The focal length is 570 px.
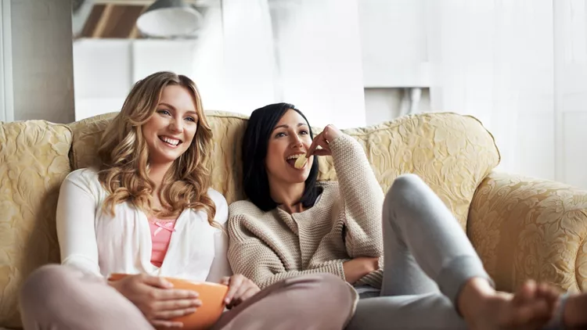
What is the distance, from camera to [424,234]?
3.35 ft

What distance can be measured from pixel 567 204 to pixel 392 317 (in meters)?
0.58

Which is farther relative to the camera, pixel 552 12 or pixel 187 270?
pixel 552 12

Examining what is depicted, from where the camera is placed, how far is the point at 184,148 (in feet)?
5.34

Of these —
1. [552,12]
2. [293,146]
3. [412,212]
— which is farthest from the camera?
[552,12]

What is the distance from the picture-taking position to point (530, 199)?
151cm

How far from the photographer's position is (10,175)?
5.07 feet

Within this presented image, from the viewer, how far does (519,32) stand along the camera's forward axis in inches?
91.4

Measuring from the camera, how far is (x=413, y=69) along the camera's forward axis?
7.80 feet

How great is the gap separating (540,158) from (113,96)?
1.69 metres

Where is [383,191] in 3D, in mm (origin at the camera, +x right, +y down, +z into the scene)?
(279, 81, 1775)

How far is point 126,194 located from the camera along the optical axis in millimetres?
1518

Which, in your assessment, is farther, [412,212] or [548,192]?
[548,192]

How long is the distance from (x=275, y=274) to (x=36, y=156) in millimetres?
736

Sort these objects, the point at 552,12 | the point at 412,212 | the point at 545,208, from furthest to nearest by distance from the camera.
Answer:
the point at 552,12 > the point at 545,208 > the point at 412,212

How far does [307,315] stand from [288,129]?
0.78 meters

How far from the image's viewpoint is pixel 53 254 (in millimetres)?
1536

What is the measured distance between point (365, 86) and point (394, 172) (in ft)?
2.07

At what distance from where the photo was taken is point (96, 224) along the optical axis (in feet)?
4.84

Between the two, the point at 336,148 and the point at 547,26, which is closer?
the point at 336,148

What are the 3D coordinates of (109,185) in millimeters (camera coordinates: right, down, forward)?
(-483, 55, 1512)

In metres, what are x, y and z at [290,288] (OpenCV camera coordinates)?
(-0.01, 0.23, 1.08)

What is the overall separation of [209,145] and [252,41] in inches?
24.8
